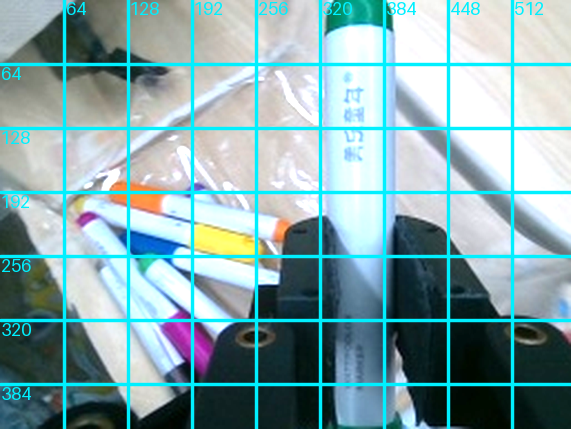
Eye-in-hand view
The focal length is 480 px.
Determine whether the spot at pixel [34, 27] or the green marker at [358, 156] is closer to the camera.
the green marker at [358, 156]
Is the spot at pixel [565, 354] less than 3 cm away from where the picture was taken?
no
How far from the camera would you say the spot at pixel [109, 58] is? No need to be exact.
35 cm
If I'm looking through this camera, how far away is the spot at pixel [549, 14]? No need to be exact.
37 cm
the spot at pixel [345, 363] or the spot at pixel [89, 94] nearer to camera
the spot at pixel [345, 363]
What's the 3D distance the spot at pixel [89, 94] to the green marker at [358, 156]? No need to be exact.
33 cm
